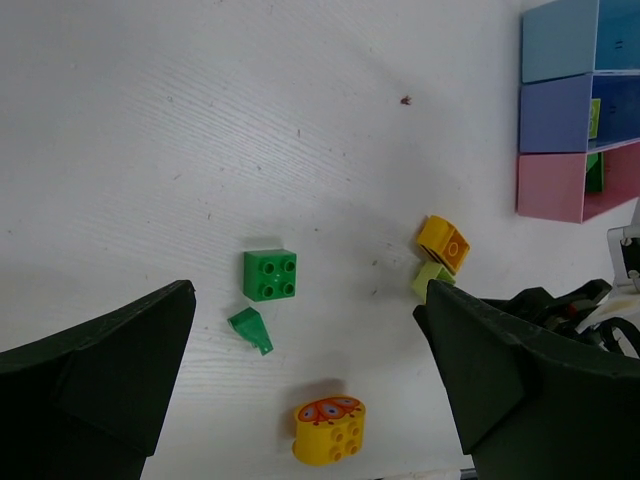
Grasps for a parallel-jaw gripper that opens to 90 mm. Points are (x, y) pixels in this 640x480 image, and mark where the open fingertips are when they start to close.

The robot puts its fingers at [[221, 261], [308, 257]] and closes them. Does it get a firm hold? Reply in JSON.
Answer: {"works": true}

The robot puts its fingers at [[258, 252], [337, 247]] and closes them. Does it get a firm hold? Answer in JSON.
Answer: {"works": false, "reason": "finger_hits_object"}

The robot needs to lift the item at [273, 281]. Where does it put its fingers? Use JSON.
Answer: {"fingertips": [[230, 276], [299, 269]]}

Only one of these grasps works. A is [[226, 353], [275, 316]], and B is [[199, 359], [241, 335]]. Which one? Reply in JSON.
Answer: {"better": "A", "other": "finger_hits_object"}

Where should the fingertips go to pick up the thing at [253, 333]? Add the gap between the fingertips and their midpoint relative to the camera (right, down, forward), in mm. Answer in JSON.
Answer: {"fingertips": [[224, 347], [272, 317]], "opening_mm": 40, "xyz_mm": [-52, 62, 280]}

